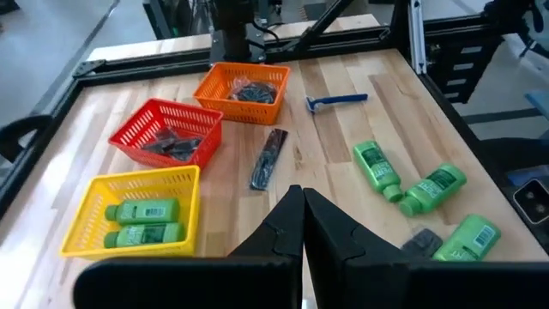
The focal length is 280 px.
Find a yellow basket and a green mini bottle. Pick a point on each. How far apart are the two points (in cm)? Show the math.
Yellow basket: pixel (165, 183), depth ≈ 45.3 cm
Green mini bottle: pixel (383, 179), depth ≈ 43.9 cm
Gap across the image ≈ 35.2 cm
Depth gap = 45.3 - 43.9 = 1.4 cm
Total distance = √(gap across the image² + depth gap²) = √(35.2² + 1.4²) = 35.2 cm
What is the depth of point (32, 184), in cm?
53.1
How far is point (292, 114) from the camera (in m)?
0.620
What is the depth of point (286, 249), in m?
0.061
